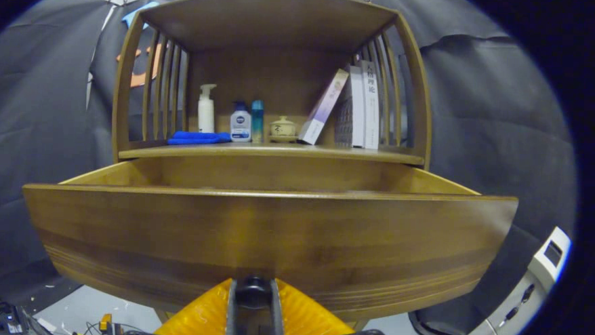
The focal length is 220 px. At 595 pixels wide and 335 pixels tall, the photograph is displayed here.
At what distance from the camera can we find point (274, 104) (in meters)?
0.649

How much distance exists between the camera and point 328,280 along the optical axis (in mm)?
145

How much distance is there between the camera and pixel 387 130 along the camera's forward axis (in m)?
0.481

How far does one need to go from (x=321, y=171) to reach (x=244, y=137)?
11.55 inches

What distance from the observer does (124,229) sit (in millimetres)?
119

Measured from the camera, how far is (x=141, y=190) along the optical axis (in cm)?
12.0

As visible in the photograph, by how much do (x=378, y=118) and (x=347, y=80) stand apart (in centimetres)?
13.7

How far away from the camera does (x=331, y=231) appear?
0.139 m

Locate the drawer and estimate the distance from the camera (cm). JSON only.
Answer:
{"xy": [268, 232], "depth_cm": 13.3}

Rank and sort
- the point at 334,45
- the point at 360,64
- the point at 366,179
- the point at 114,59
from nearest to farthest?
the point at 366,179
the point at 360,64
the point at 334,45
the point at 114,59

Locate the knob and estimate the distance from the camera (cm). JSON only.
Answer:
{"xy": [254, 290], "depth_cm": 11.4}

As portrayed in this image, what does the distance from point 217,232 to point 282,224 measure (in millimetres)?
43

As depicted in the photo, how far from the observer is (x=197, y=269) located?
0.131m

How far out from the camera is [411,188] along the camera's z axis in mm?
330

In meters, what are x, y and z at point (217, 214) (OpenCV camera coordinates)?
(-0.050, 0.033, 0.127)

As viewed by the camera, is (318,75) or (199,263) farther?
(318,75)

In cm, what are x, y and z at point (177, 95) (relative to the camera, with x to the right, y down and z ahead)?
(-32.9, -25.1, 53.0)

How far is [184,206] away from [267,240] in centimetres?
6.0

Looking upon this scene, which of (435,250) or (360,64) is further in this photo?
(360,64)
